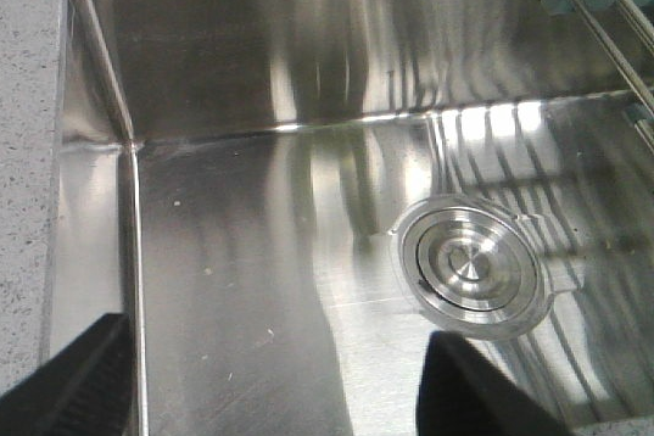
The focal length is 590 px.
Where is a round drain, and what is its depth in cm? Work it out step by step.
Pixel: (471, 268)
Edges: (444, 196), (497, 338)
Span in pixels = sqrt((497 - 444)^2 + (338 - 196)^2) = 152 px
True span ≈ 12.9 cm
Depth = focal length * true span / span in pixels = 590 * 12.9 / 152 = 50.1 cm
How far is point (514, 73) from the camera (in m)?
0.57
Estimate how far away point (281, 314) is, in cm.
46.8
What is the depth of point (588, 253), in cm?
51.4
